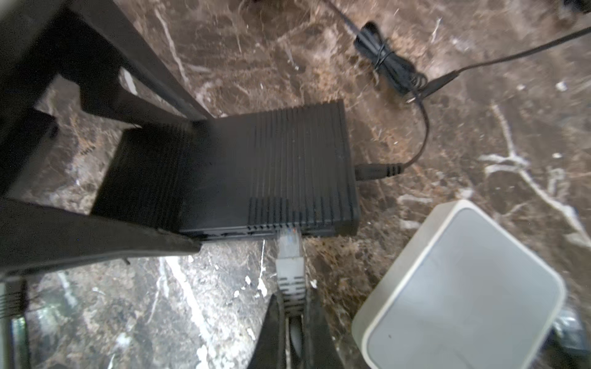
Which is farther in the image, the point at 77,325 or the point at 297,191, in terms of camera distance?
the point at 77,325

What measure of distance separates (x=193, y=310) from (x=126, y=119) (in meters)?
0.121

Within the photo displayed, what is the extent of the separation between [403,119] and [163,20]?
0.726ft

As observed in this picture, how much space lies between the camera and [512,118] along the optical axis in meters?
0.158

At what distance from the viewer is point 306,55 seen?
17.4 centimetres

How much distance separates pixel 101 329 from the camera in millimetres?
133

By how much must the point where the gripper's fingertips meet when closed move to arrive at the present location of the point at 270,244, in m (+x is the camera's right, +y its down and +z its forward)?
(-0.016, -0.011, 0.047)

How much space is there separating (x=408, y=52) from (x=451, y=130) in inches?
2.76

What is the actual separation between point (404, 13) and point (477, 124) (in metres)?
0.109

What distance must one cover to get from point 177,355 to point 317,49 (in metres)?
0.230

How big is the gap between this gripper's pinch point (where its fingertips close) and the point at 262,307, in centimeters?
5.0

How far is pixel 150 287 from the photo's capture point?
13.7 cm

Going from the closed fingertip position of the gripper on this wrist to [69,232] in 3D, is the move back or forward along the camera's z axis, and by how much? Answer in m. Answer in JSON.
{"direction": "back", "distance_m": 0.027}

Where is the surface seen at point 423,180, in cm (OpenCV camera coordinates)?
(9.2, -0.1, 14.9)

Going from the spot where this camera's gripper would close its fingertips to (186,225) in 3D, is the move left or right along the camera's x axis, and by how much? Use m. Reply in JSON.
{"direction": "left", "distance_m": 0.052}

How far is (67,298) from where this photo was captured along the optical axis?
0.137 metres

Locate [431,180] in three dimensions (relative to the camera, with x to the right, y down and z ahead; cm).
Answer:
(9.7, -0.1, 14.9)

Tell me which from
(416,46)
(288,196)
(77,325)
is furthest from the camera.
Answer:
(416,46)

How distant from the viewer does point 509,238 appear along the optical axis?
0.119 m

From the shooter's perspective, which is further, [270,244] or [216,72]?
[216,72]

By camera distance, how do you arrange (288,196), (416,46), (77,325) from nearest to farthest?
(288,196) < (77,325) < (416,46)

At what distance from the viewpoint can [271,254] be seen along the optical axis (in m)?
0.140

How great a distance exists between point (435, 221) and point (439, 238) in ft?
0.048

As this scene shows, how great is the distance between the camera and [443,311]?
0.364ft

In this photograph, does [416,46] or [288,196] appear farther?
[416,46]

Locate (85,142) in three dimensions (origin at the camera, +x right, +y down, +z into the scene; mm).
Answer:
(-163, -29, 160)

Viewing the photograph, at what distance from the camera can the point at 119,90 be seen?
124mm
